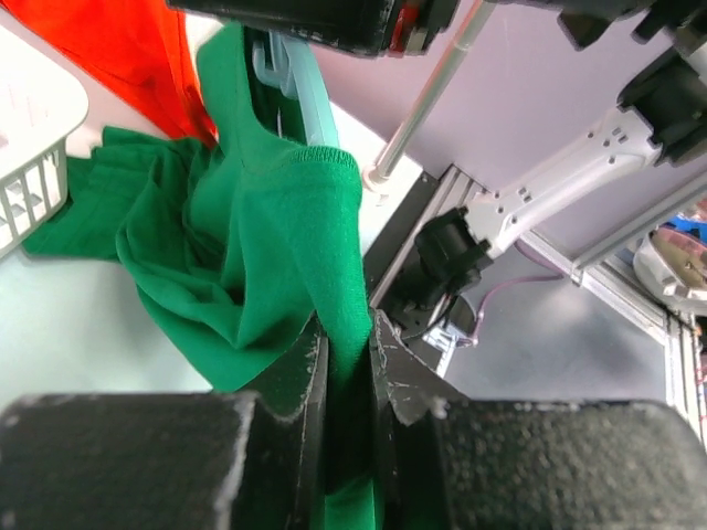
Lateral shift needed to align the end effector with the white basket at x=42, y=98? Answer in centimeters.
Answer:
From here, 28.2 cm to the left.
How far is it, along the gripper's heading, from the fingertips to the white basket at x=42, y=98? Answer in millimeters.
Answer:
Around 285 mm to go.
